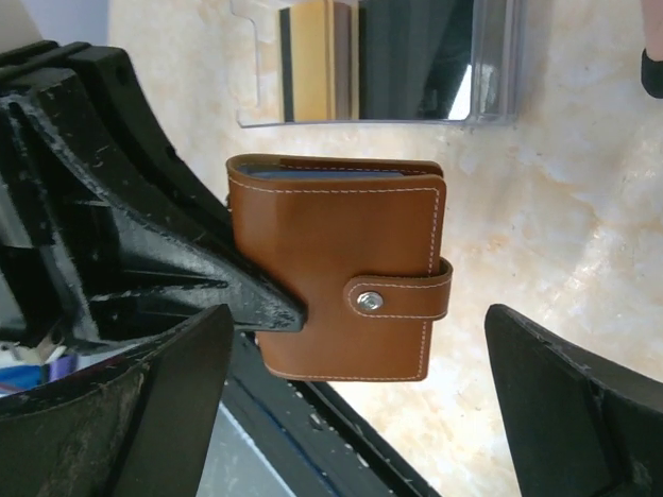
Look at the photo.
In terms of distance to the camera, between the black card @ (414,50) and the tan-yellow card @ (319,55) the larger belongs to the tan-yellow card.
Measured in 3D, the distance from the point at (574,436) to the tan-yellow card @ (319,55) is 31 cm.
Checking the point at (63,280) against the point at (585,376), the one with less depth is the point at (585,376).
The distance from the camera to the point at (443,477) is 36 cm.
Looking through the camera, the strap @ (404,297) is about 17 cm away.
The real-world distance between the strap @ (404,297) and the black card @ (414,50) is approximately 18 cm.
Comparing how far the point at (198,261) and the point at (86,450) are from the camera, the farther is the point at (198,261).
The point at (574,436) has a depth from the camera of 8 cm.
